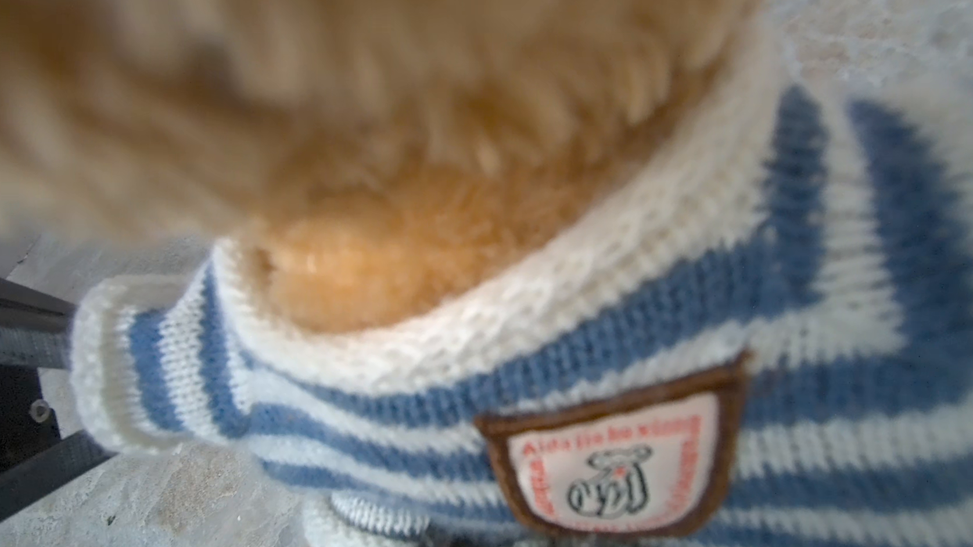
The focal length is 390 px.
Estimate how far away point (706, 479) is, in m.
0.060
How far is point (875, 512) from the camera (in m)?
0.062
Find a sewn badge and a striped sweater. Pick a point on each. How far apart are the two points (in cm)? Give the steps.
Sewn badge: at (620, 467), depth ≈ 5.9 cm
Striped sweater: at (829, 232), depth ≈ 5.3 cm
Offset across the image ≈ 4.1 cm
Depth offset = 5.9 - 5.3 = 0.6 cm
Total distance = sqrt(offset across the image^2 + depth offset^2) = sqrt(4.1^2 + 0.6^2) = 4.1 cm
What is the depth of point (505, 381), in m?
0.056
